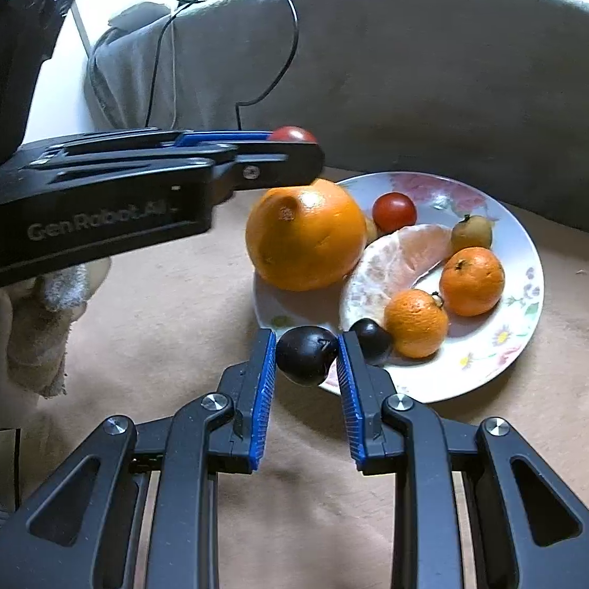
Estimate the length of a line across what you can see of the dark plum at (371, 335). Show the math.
Physical span ~ 2.2 cm
Opposite edges: (362, 319), (384, 358)
Apparent span = sqrt((384 - 362)**2 + (358 - 319)**2) = 45 px
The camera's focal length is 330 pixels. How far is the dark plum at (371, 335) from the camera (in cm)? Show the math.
Distance = focal length * physical span / apparent span = 330 * 2.2 / 45 = 16.1 cm
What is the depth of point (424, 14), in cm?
16.6
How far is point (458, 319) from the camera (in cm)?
17.7
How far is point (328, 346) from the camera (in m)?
0.120
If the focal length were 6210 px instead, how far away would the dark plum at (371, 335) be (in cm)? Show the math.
Distance = focal length * physical span / apparent span = 6210 * 2.2 / 45 = 303.6 cm
